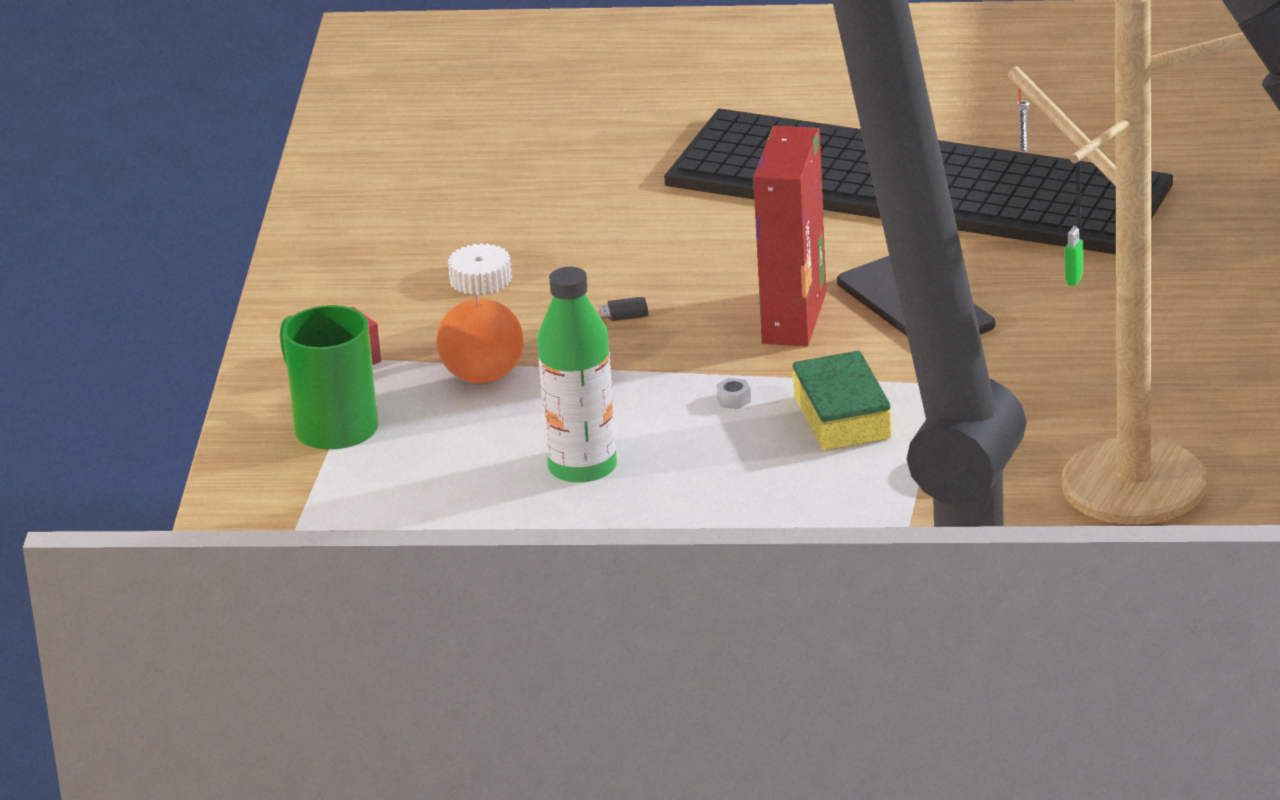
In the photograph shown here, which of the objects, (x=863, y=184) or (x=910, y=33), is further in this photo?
(x=863, y=184)

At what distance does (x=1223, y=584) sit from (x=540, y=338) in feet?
2.390

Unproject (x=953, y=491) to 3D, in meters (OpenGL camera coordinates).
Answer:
(0.236, -0.069, -3.536)

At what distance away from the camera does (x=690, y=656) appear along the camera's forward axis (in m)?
3.307

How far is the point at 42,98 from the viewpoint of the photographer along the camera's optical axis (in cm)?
599.3

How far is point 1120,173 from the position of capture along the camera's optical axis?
141.39 inches

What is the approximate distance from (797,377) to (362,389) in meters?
0.358

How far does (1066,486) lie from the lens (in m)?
3.738

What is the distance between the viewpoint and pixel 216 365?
5.409m

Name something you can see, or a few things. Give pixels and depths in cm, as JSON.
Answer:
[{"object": "sponge", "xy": [842, 400], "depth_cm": 382.6}, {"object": "gear", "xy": [479, 269], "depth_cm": 406.8}]

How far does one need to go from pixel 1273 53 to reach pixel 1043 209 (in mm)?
852

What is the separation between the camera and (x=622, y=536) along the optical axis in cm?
327.0

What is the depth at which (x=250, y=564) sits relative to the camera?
3.294 meters

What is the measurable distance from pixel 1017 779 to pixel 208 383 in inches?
86.30

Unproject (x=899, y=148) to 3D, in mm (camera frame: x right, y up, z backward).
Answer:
(189, 183, -3412)

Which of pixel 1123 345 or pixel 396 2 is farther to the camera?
pixel 396 2

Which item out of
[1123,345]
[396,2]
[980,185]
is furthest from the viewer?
[396,2]

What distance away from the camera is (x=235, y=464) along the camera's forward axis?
3861 mm
